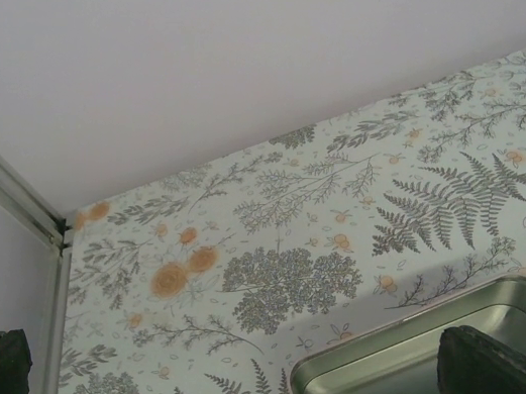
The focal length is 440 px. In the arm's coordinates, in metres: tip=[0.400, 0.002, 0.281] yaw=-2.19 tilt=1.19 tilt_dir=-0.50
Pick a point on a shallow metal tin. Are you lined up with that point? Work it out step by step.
Shallow metal tin: pixel (364, 385)
Spot straight below the gripper: below the picture
Gap right in the picture ≈ 0.020 m
Gap up in the picture ≈ 0.079 m
Picture right, in the arm's axes = (cos(yaw), sin(yaw)) = (cos(-2.19), sin(-2.19)) = (-0.580, -0.814)
Picture up, in the arm's axes = (-sin(yaw), cos(yaw)) = (0.814, -0.580)
Move = gap right * picture right + gap up * picture up = 0.020 * (-0.580, -0.814) + 0.079 * (0.814, -0.580) = (0.053, -0.062) m
Goal = tip + move = (0.400, 0.002) + (0.053, -0.062) = (0.453, -0.060) m
Distance to move = sqrt(0.053^2 + (-0.062)^2) = 0.082 m
Lined up (within 0.02 m)? 0.082 >= 0.02, so no
